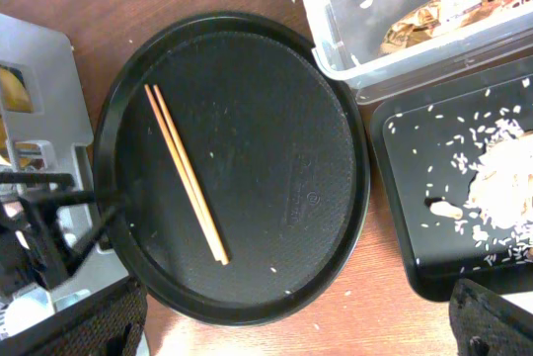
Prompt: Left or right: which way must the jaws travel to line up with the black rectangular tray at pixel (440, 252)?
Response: Confirmed: right.

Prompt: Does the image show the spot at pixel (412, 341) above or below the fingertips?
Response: The spot at pixel (412, 341) appears below the fingertips in the image.

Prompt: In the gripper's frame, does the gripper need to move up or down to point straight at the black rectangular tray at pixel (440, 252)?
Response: You'd move down.

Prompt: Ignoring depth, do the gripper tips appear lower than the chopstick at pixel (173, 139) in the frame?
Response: Yes.

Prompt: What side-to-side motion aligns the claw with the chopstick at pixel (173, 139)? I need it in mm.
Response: Looks like 157 mm to the left.

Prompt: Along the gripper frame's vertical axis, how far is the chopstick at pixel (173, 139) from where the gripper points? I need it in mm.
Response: Shift 53 mm down.

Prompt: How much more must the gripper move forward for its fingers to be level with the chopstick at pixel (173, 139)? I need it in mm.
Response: The chopstick at pixel (173, 139): 313 mm.

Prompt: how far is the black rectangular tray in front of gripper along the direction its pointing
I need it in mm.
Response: That'd be 186 mm.

